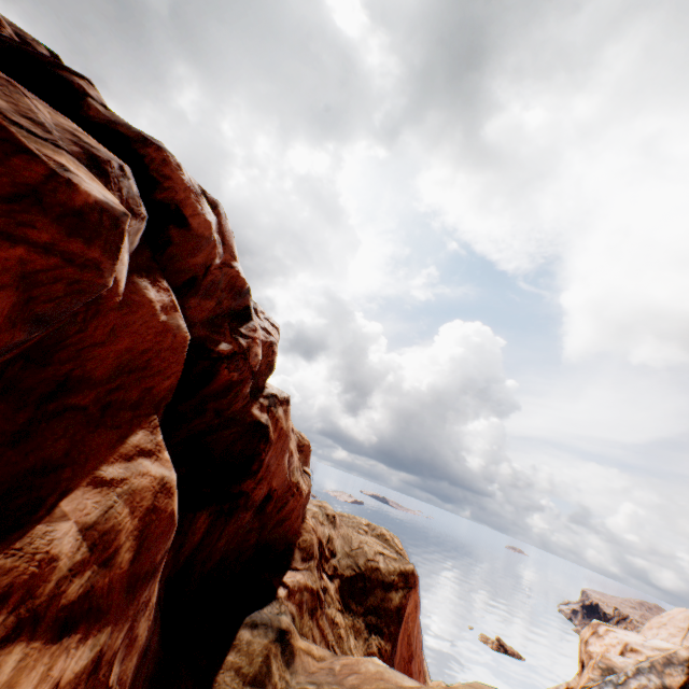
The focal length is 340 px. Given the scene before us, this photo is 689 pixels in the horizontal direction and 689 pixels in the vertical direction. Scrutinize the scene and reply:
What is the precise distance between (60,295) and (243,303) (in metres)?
7.99

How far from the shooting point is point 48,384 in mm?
4777

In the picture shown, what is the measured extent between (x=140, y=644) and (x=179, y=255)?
7.23 m

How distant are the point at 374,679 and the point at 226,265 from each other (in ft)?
37.5

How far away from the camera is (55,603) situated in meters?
3.87

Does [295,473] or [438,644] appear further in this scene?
[438,644]

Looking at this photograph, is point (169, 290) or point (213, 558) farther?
point (213, 558)

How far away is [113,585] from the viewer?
15.4 feet

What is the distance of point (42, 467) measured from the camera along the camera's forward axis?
4.48m

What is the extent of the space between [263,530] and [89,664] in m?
9.36

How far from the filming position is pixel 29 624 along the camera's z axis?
357 cm

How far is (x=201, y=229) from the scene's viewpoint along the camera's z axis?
7.58 m

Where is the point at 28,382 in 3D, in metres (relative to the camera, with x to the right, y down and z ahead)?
(-4.17, 0.50, 4.55)

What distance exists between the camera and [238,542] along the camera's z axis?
12.0 meters

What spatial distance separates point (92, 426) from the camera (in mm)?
5344

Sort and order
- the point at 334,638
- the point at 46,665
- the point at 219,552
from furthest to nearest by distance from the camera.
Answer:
the point at 334,638 → the point at 219,552 → the point at 46,665

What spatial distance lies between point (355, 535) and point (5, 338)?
20318 mm

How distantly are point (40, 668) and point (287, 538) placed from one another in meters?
11.9

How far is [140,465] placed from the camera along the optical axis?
18.9ft

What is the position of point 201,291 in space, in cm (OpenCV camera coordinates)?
(-368, -138, 890)

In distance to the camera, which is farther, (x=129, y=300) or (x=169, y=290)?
(x=169, y=290)

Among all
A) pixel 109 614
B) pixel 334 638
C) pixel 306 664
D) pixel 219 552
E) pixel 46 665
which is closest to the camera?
pixel 46 665

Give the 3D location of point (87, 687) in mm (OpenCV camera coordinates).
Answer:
(-3106, 4148, 4168)
